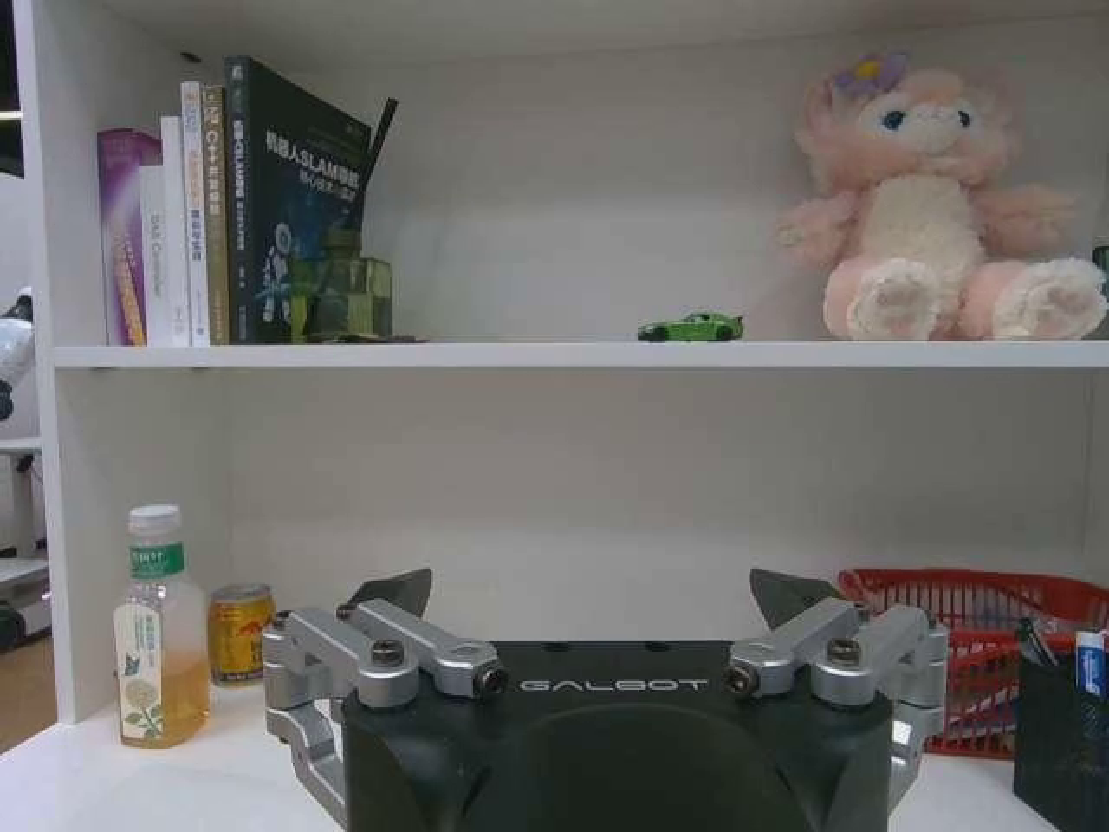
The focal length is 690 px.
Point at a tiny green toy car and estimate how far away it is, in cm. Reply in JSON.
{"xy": [702, 325], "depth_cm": 52.4}
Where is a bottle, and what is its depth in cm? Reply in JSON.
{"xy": [160, 616], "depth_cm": 57.2}
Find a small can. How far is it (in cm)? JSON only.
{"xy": [239, 611], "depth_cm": 69.3}
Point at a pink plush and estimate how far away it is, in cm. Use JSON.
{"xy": [907, 224], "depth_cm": 57.1}
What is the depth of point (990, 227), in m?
0.585
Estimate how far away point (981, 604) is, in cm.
70.2
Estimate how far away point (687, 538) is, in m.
0.758
